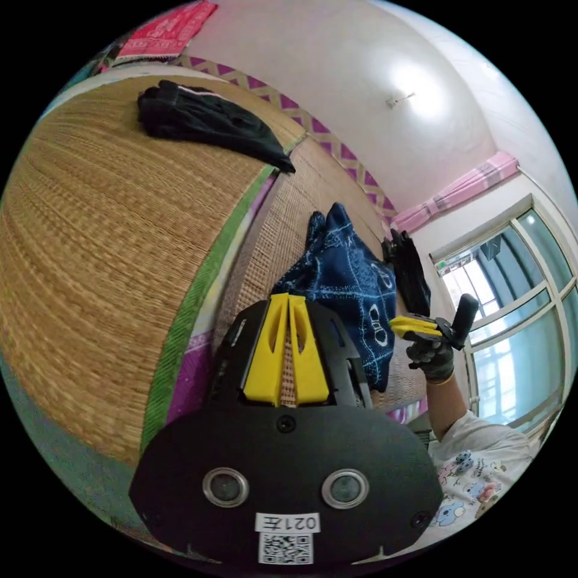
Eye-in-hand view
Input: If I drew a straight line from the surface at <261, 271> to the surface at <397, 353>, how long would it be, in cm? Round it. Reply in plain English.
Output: The vector from the surface at <261, 271> to the surface at <397, 353> has a length of 45 cm.
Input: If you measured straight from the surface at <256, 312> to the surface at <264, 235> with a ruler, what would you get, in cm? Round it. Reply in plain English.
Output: The surface at <264, 235> lies at a distance from the surface at <256, 312> of about 15 cm.
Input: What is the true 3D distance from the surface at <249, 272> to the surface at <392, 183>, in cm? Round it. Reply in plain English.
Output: The actual distance between the surface at <249, 272> and the surface at <392, 183> is close to 205 cm.
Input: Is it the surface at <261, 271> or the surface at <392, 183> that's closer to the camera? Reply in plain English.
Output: Comparing the surface at <261, 271> and the surface at <392, 183>, the smaller distance from the camera belongs to the surface at <261, 271>.
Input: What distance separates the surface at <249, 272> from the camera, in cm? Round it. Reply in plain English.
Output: The surface at <249, 272> is at a depth of 18 cm.
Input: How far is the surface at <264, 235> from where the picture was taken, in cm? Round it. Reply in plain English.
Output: Measured from the camera, the surface at <264, 235> is 22 cm away.
